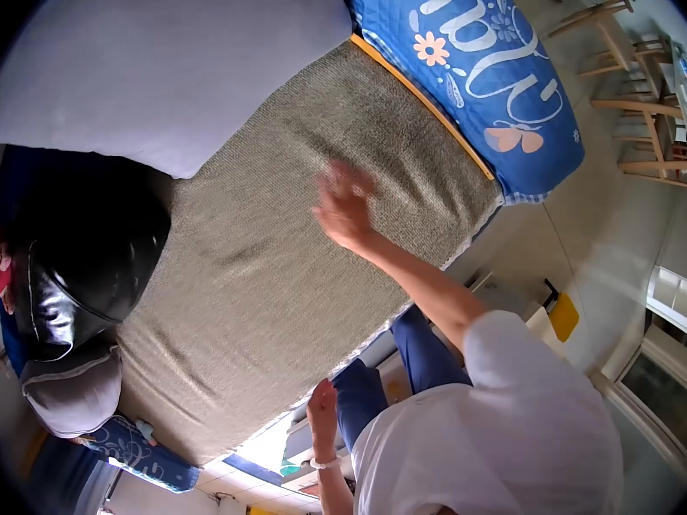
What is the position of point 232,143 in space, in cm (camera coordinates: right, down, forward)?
(-23.4, -23.5, 47.7)

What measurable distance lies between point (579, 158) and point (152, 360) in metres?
1.254

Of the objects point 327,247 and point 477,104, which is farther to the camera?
point 327,247

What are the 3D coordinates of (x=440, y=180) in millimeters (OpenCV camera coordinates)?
(202, -162, 510)

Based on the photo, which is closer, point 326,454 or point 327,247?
point 326,454

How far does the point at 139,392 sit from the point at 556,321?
1.854 m

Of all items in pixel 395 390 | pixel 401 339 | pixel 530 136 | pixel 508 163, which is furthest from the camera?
pixel 395 390

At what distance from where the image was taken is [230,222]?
1.716ft

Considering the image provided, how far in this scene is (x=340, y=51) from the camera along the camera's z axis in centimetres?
42.2

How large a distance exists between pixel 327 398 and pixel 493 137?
595mm

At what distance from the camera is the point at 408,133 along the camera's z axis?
18.71 inches

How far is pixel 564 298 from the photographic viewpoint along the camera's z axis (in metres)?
0.922

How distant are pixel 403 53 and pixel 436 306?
481 millimetres

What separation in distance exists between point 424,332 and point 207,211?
56.6 centimetres

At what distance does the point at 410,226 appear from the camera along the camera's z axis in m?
0.535

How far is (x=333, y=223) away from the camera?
0.457 m

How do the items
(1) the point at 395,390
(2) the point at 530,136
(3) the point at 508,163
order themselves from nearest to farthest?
(2) the point at 530,136 < (3) the point at 508,163 < (1) the point at 395,390

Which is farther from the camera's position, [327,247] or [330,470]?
[327,247]

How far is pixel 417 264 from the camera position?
397mm

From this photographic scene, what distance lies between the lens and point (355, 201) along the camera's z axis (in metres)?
0.461

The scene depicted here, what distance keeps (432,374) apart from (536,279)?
1082mm

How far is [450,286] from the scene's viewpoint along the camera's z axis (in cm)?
34.6

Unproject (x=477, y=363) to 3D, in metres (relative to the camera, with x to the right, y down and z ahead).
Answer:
(0.146, 0.118, 0.247)
